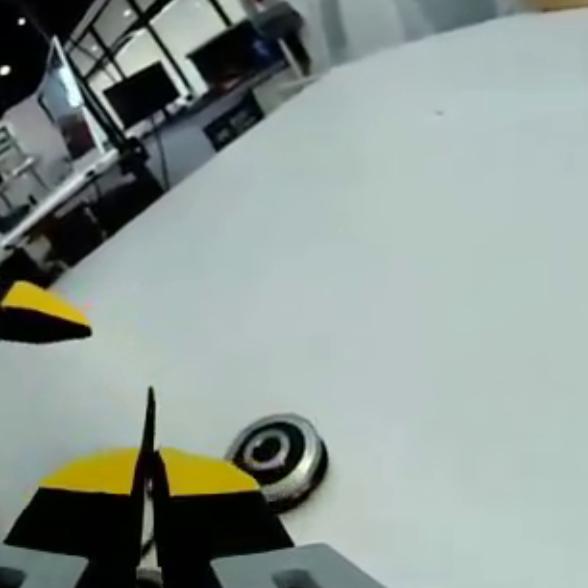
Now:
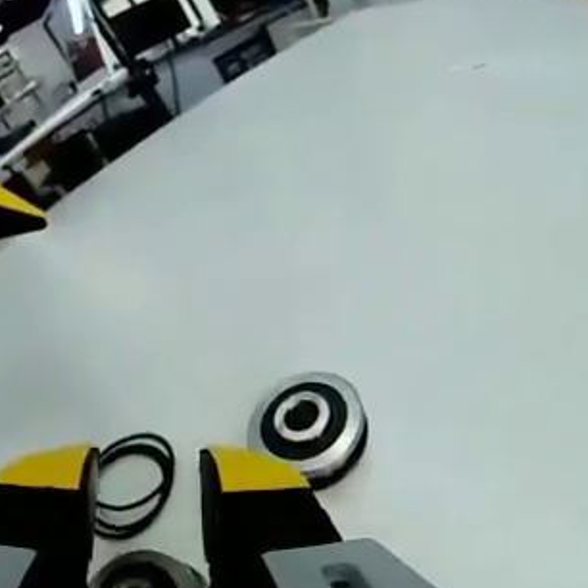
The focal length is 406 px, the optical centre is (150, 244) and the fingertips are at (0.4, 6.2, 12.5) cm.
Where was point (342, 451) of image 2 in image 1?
[301, 475]
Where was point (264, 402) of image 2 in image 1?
[236, 442]
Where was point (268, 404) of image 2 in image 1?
[239, 443]
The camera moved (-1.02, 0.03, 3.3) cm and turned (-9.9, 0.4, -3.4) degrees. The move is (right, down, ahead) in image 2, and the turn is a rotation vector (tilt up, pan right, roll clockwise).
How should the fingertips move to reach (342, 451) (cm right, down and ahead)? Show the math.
In image 1: (301, 475)
Lens distortion: too large to triangulate
Depth by eye ≈ 10.9 cm
Right of the camera ≈ 6.2 cm
Down from the camera ≈ 6.7 cm
Offset = (right, down, depth) − fingertips = (6.2, 6.7, 10.9) − (0.4, 6.2, 12.5) = (5.8, 0.5, -1.6) cm
Would closing now pinch that exact spot? no
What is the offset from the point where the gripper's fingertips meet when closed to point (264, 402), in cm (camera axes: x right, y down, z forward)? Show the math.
In image 1: (236, 442)
Lens distortion: large, but it mostly cancels out here
Corrected for the turn = (236, 442) rotated by (9.9, -0.4, 3.4) degrees = (218, 365)
Shift in x = 218 − 264 = -46 px
Pixels from centre = 218 − 150 = 68 px
Depth = (focal length × move right − pixels from centre × move ahead) ÷ shift = (406 × (-1.02) − 68 × 3.3) ÷ (-46) = (-414.12 − 224.4) ÷ (-46) = -638.52 ÷ (-46) = 13.9 cm
Right of the camera ≈ 4.2 cm
Down from the camera ≈ 5.9 cm
Offset = (right, down, depth) − fingertips = (4.2, 5.9, 13.9) − (0.4, 6.2, 12.5) = (3.8, -0.3, 1.4) cm
Would closing now pinch that exact spot? maybe
